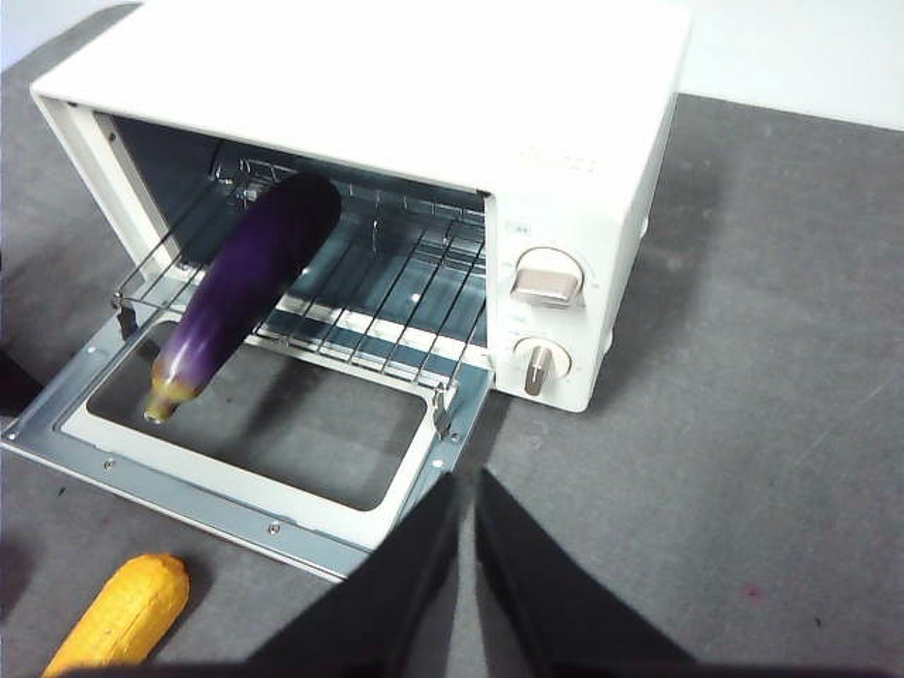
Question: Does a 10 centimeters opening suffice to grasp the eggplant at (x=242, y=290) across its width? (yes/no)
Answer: yes

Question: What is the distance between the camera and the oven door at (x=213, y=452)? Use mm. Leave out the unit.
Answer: 452

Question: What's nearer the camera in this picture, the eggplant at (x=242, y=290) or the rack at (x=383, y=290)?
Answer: eggplant

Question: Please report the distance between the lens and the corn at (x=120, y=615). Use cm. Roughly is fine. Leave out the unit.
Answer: 35

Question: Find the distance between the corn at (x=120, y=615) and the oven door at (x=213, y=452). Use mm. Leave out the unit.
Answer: 126

